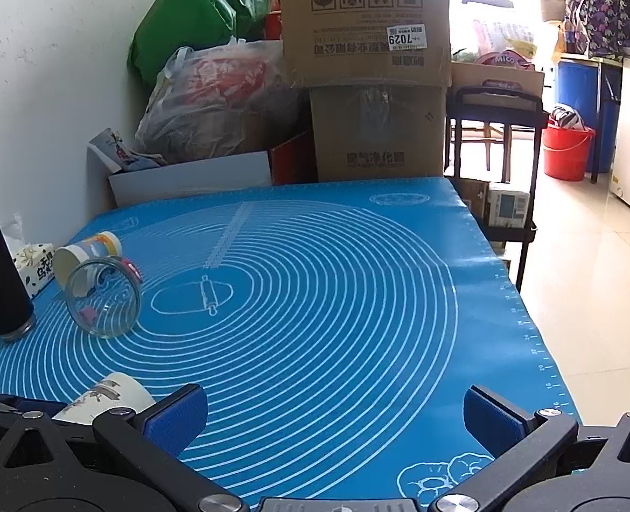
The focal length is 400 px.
Distance of the surface at 592,124 from the lens? Answer: about 1.855 m
What depth does the camera see the surface at 525,311 at? Answer: about 0.331 m
For the log: distance between the surface at 525,311 and the surface at 592,124? Answer: about 2.244 m
Using depth, how far is the surface at 300,360 from the surface at 445,309? Answer: about 0.140 m
